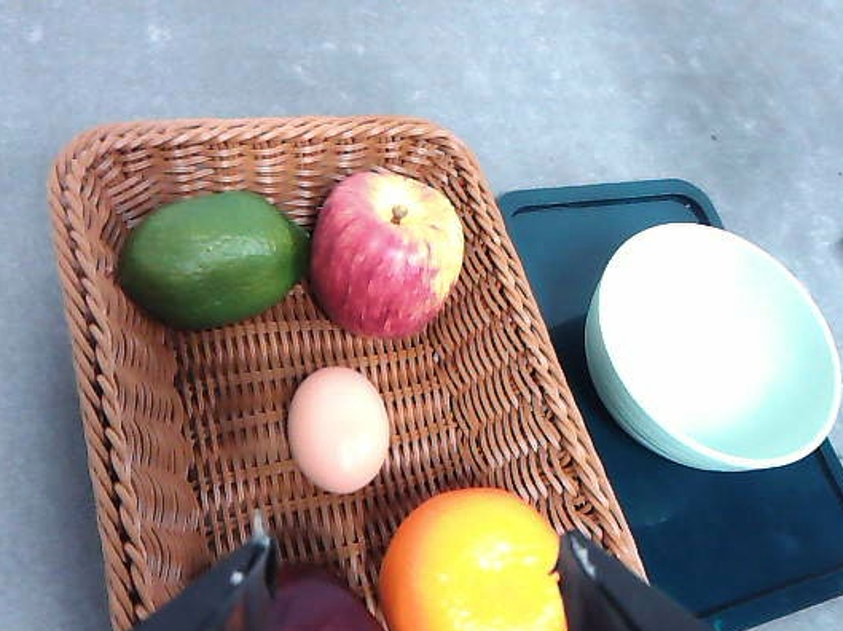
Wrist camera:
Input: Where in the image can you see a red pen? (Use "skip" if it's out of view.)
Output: skip
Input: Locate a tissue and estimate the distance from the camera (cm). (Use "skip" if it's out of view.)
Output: skip
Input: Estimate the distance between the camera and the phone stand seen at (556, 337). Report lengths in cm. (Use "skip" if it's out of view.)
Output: skip
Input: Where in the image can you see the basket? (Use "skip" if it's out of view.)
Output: (102, 400)
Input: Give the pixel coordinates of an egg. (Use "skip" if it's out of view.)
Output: (337, 427)
